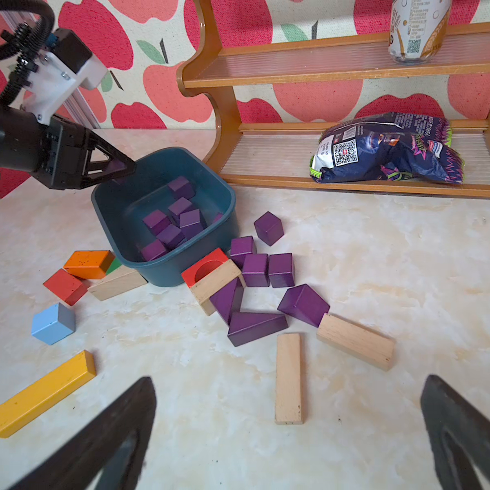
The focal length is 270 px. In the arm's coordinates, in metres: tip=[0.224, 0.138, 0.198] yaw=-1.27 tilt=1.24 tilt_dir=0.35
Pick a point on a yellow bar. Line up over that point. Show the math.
Yellow bar: at (34, 400)
Where the gripper would land: (321, 470)
Gap right in the picture: about -0.292 m
Gap up in the picture: about 0.054 m
Picture right, in the arm's axes = (cos(yaw), sin(yaw)) = (cos(-1.27), sin(-1.27)) = (0.296, -0.955)
Picture up, in the arm's axes = (-sin(yaw), cos(yaw)) = (0.955, 0.296)
Move = gap right * picture right + gap up * picture up = -0.292 * (0.296, -0.955) + 0.054 * (0.955, 0.296) = (-0.035, 0.295) m
Target = tip + move = (0.224, 0.138) + (-0.035, 0.295) = (0.189, 0.433) m
Distance to move = sqrt((-0.035)^2 + 0.295^2) = 0.297 m
Already lined up (within 0.02 m)? 0.297 >= 0.02, so no
